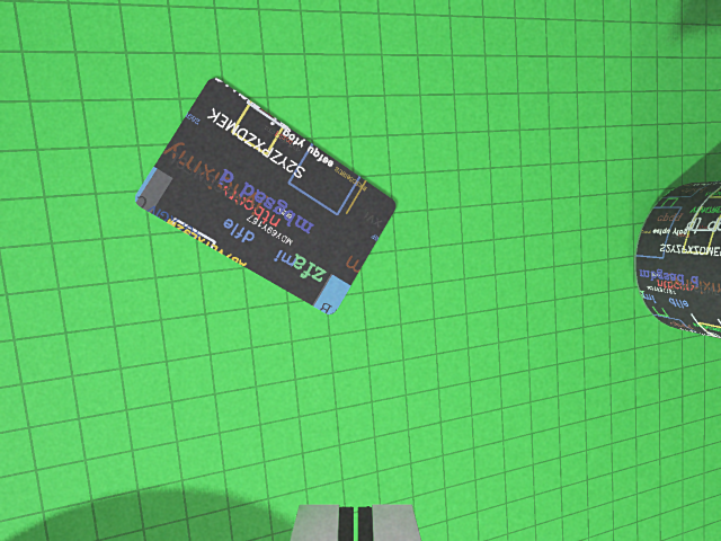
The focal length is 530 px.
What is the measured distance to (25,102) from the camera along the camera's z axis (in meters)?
0.173

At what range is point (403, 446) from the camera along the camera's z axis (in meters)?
0.230

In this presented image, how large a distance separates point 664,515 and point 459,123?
0.776ft

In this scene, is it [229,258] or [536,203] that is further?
[536,203]

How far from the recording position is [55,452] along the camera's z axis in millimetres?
187

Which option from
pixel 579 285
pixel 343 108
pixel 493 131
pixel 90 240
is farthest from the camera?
pixel 579 285

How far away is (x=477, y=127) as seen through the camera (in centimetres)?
22.6

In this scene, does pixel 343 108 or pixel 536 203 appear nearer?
pixel 343 108

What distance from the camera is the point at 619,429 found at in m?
0.268

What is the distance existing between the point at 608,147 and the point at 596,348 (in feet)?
0.318

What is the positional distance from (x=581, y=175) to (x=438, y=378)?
0.115m

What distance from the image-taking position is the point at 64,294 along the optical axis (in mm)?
183

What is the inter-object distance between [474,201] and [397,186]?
37 mm

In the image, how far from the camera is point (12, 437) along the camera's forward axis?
0.597ft

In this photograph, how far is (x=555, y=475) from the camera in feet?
0.846

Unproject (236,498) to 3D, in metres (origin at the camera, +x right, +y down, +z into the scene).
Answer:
(-0.049, 0.090, 0.209)

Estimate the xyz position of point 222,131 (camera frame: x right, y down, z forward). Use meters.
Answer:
(-0.050, -0.051, 0.193)
